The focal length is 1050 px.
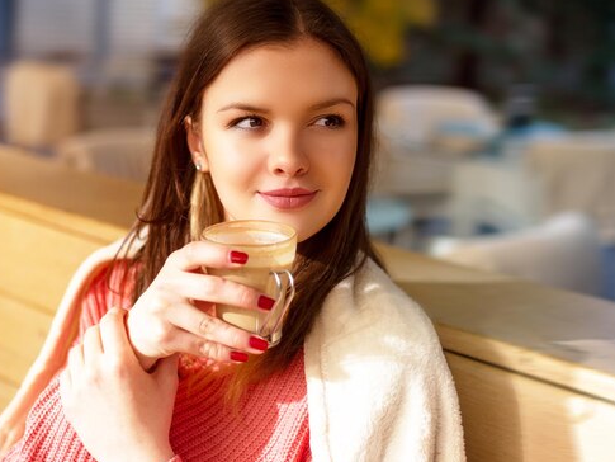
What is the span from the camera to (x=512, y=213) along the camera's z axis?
14.2ft

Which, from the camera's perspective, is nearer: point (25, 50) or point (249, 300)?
point (249, 300)

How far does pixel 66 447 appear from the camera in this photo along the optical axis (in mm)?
1175

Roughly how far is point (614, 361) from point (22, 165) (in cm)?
145

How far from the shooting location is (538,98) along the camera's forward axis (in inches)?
353

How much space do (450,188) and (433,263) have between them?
285 cm

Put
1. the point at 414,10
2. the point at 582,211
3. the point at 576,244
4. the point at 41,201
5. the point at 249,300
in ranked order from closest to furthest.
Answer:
the point at 249,300, the point at 41,201, the point at 576,244, the point at 582,211, the point at 414,10

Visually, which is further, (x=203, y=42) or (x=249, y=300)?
(x=203, y=42)

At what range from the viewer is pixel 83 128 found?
682cm

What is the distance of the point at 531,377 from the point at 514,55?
26.4 feet

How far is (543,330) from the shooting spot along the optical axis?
116 cm

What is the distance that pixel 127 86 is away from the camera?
24.0 ft

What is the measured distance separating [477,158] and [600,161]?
0.59 metres

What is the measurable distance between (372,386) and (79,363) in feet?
1.06

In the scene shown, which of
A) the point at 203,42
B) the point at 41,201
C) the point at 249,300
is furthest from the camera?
the point at 41,201

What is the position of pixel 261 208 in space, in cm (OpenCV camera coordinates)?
(-5, -2, 110)

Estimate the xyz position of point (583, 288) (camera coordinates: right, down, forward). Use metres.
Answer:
(0.60, 0.13, 2.29)

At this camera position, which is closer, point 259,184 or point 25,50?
point 259,184

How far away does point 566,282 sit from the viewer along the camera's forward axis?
2220mm

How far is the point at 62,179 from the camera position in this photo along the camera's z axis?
79.5 inches

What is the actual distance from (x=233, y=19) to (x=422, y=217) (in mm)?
3467

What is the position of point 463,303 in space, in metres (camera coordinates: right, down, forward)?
(0.19, 0.09, 1.27)

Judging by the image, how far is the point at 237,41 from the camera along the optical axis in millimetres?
1108
